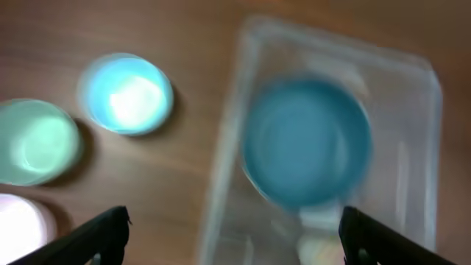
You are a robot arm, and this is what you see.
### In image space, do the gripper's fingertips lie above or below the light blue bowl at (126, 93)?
The gripper's fingertips appear below the light blue bowl at (126, 93) in the picture.

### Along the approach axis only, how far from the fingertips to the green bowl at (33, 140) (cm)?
The forward distance from the fingertips along the gripper's pointing direction to the green bowl at (33, 140) is 25.7 centimetres.

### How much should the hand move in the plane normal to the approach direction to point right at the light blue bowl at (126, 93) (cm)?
In the gripper's own frame, pointing the fingers straight at the light blue bowl at (126, 93) calls for a shift of 18.7 centimetres left and 4.5 centimetres down.

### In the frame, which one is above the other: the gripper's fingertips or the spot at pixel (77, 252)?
In the frame, the gripper's fingertips are above the spot at pixel (77, 252).

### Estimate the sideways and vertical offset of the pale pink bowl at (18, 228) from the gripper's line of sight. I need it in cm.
Before approaching the pale pink bowl at (18, 228), the arm must first move 31.9 centimetres left and 20.6 centimetres down.

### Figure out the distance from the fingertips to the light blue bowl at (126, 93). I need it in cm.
Distance from the claw tips to the light blue bowl at (126, 93) is estimated at 37.3 centimetres.

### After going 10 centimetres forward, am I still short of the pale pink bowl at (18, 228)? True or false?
true

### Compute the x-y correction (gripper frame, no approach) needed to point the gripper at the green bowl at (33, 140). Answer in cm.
In gripper coordinates, pointing the fingers straight at the green bowl at (33, 140) calls for a shift of 31.9 centimetres left and 10.3 centimetres down.

